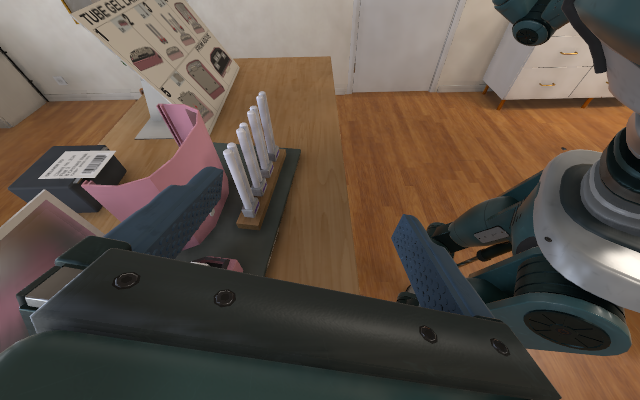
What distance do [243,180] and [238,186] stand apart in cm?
1.5

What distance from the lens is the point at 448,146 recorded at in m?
1.96

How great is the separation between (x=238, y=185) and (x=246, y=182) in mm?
21

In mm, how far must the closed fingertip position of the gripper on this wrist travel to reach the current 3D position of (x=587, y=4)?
346

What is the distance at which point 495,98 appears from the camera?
2428mm

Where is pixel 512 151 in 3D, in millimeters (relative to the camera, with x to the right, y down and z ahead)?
(1493, -376, 1908)

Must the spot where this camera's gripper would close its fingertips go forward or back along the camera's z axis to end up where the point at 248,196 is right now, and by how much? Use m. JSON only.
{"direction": "forward", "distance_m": 0.255}

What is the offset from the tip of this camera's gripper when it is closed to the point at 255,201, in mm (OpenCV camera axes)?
(-110, -1, 281)

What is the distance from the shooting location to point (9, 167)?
1866 mm

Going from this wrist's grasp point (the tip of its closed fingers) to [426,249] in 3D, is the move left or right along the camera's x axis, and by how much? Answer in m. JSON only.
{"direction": "right", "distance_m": 0.058}

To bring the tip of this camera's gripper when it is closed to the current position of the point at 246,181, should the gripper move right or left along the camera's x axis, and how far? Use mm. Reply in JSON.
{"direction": "left", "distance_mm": 114}

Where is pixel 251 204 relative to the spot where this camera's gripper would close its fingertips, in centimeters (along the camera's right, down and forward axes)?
(-11.5, 0.4, 27.6)

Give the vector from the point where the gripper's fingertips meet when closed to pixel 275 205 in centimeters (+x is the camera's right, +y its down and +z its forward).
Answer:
(-8.2, 0.7, 32.1)

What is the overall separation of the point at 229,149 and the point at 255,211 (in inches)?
5.21

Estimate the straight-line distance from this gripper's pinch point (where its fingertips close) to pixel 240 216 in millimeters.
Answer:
319

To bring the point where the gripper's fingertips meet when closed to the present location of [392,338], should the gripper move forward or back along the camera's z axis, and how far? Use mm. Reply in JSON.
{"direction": "back", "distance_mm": 95}

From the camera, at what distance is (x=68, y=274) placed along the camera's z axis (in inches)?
2.40

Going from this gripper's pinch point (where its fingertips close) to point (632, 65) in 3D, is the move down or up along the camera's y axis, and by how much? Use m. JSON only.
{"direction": "up", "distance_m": 0.134}

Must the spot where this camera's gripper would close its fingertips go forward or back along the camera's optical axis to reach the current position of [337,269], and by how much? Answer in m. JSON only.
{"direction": "forward", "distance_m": 0.249}

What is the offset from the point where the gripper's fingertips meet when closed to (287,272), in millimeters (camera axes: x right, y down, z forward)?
(-49, 114, 247)
